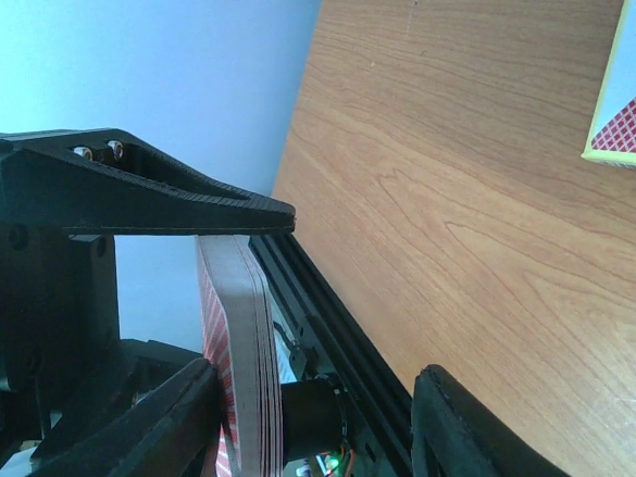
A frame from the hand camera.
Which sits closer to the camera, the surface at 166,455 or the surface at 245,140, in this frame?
surface at 166,455
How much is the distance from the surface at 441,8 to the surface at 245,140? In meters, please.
0.306
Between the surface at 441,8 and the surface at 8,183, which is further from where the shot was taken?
surface at 441,8
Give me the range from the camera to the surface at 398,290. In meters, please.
0.321
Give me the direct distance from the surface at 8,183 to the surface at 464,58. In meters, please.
0.260
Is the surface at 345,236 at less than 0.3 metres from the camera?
No
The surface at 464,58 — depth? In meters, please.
0.270
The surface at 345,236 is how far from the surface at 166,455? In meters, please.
0.329
